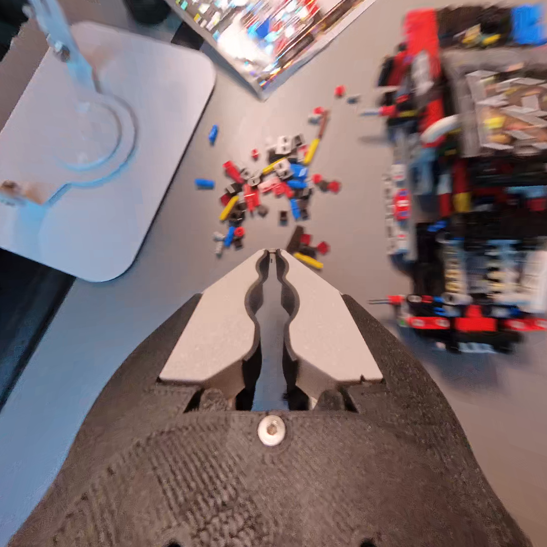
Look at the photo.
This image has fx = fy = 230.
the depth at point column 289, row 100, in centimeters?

21.0 cm

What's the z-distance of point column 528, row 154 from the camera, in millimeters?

123 mm

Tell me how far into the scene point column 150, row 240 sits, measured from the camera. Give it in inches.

7.7 in

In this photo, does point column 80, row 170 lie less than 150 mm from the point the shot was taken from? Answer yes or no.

no

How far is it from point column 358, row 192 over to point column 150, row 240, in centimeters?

18.3 cm

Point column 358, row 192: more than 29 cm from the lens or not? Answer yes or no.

no

